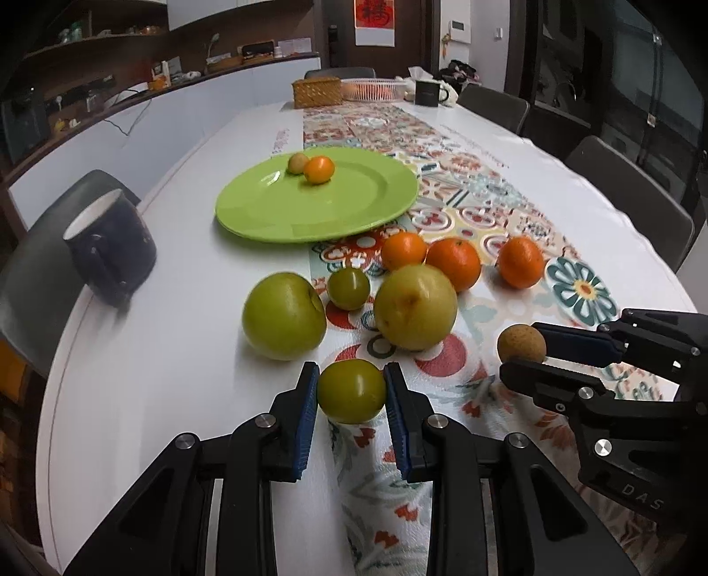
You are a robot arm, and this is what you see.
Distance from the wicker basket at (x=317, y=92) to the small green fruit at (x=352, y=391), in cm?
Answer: 91.2 centimeters
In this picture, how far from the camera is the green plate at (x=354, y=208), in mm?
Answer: 255 millimeters
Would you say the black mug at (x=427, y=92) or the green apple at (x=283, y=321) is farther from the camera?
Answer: The black mug
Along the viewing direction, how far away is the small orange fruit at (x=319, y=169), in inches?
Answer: 11.0 inches
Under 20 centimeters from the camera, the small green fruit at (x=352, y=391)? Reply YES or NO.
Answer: YES
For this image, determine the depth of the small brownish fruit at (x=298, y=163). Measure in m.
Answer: 0.300 meters
